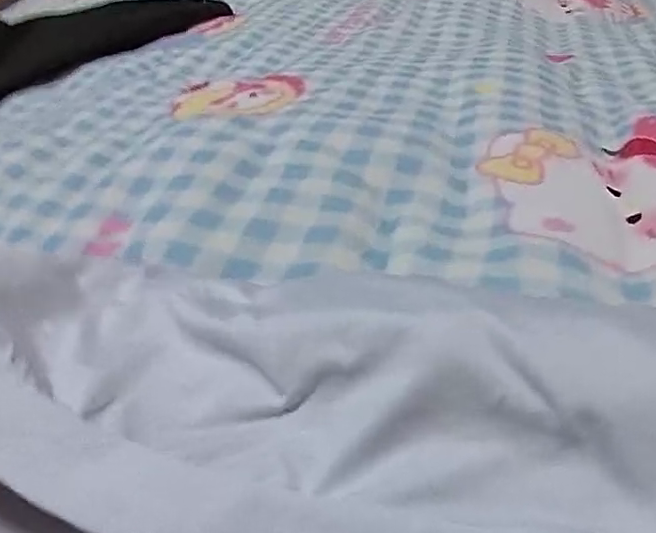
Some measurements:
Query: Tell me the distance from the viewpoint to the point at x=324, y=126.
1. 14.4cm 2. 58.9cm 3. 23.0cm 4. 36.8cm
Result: 4.
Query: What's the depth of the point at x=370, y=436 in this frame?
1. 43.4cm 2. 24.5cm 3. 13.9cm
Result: 3.
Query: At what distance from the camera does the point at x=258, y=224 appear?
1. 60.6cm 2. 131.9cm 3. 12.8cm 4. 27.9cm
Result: 4.
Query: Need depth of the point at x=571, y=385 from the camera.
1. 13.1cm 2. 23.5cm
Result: 1.
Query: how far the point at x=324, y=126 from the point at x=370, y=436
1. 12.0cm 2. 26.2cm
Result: 2.
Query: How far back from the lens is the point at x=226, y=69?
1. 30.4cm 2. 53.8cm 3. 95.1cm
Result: 2.
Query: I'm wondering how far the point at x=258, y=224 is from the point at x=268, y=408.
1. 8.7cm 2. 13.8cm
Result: 2.
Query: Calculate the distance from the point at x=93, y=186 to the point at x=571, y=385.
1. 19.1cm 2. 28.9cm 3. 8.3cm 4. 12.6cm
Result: 2.
